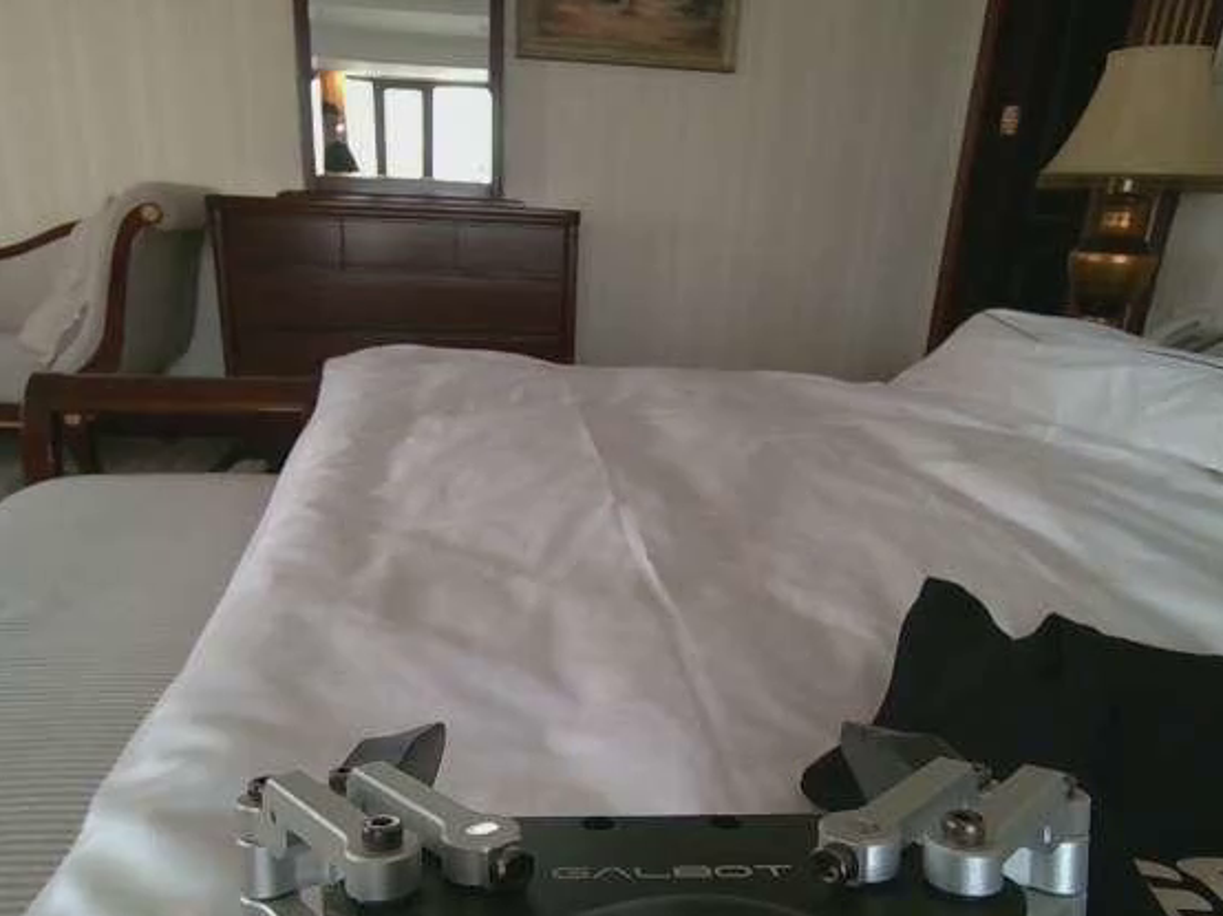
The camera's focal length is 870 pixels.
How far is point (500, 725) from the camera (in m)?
0.447
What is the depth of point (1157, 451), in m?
1.097
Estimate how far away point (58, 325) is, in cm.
259.1
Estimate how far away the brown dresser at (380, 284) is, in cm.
275.3
